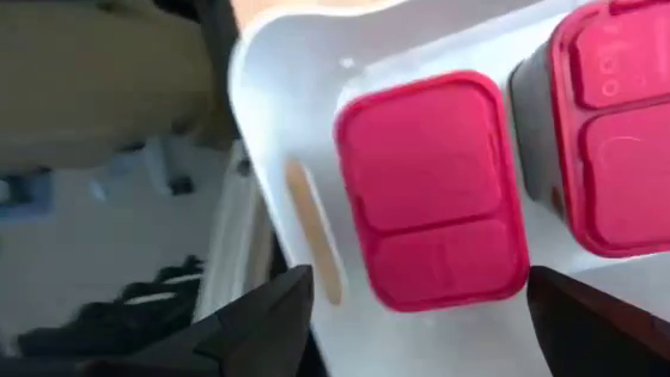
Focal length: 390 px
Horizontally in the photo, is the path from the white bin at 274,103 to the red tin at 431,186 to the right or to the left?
right
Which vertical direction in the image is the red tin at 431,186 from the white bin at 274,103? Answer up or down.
down
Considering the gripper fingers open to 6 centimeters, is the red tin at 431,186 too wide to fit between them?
nope
